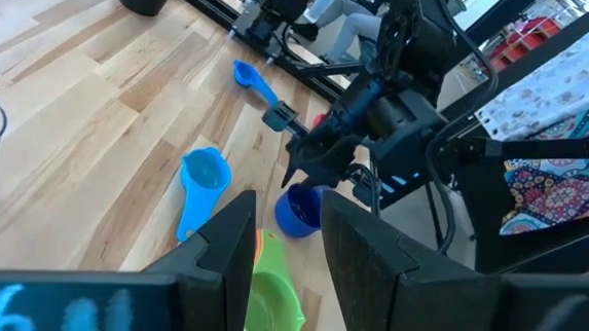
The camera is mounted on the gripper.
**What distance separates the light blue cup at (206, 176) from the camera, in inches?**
18.0

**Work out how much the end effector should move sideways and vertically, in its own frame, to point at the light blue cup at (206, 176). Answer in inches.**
3.5 left / 5.4 down

